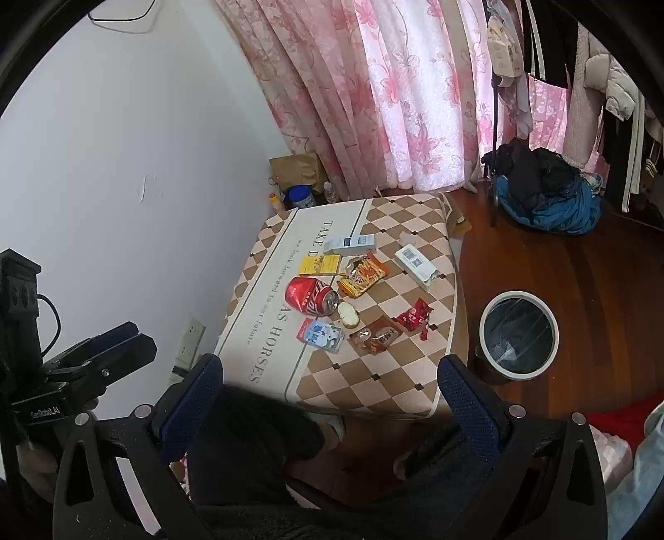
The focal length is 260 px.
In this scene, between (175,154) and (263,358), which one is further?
(175,154)

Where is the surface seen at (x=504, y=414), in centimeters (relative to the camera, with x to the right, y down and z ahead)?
(5.8, 4.4, 6.1)

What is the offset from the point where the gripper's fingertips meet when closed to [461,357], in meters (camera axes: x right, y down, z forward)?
(0.241, 0.103, 0.283)

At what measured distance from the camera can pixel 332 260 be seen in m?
0.622

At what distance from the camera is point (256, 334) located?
587 mm

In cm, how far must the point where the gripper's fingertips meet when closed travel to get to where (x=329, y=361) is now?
38.2

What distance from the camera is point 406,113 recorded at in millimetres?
892

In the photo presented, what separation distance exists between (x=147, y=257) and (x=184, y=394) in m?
0.885

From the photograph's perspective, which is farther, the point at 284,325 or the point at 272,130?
the point at 272,130

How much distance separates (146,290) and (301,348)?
0.620 metres

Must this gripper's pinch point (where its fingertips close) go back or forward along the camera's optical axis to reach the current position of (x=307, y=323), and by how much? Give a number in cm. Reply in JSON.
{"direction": "forward", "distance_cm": 39.4}

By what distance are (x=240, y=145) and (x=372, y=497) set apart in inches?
63.48

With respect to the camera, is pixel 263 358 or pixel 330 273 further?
pixel 330 273

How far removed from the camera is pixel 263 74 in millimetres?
905

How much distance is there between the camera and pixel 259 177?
1297 millimetres

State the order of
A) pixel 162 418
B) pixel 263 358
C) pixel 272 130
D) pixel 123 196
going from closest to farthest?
pixel 162 418, pixel 263 358, pixel 123 196, pixel 272 130

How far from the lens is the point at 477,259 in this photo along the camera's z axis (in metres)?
0.969

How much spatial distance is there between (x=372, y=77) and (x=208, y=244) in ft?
3.342

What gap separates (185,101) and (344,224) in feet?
2.936

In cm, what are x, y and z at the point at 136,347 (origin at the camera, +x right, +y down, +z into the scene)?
(-11.3, 3.9, 11.5)

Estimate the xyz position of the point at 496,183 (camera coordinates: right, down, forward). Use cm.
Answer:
(76.2, -44.7, 93.2)

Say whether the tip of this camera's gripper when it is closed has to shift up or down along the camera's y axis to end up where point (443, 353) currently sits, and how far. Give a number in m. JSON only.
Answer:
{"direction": "down", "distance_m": 0.095}

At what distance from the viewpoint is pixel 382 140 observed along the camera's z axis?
1110mm

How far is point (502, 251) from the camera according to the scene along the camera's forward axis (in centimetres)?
94.2

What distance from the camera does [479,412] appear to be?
0.068 m

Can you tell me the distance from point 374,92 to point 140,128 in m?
0.965

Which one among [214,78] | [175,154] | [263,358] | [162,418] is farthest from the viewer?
[214,78]
